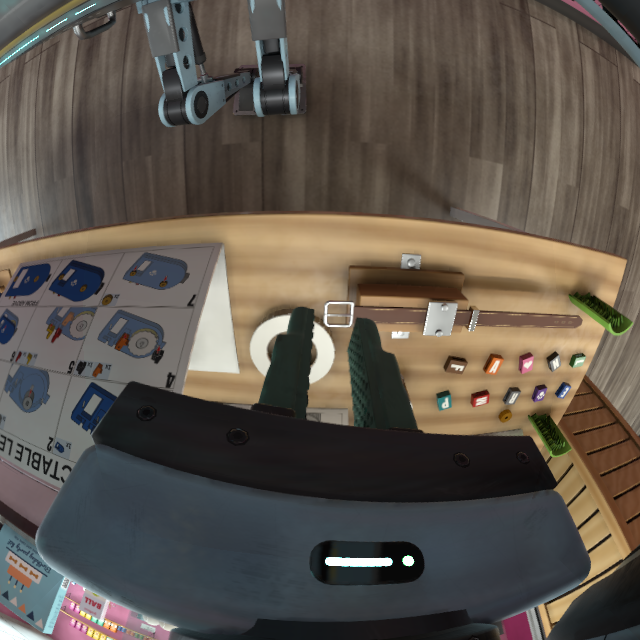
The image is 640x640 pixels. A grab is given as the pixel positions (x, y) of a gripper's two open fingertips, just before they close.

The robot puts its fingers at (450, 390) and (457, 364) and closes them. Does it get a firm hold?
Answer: No

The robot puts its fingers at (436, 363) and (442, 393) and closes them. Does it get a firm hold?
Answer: No

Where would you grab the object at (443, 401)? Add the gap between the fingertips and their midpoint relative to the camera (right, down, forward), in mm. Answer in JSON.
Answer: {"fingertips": [[430, 402], [456, 394]], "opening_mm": 45, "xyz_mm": [198, 126, 445]}

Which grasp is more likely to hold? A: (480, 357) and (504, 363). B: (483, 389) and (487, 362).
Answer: A

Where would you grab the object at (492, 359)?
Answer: [[486, 377], [498, 347]]

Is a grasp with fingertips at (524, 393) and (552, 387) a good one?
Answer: Yes

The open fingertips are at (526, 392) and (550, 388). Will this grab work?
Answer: Yes

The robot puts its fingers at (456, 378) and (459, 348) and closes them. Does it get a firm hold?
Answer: Yes

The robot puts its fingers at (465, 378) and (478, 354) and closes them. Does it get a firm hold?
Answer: No

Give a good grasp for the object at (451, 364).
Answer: [[449, 375], [461, 351]]

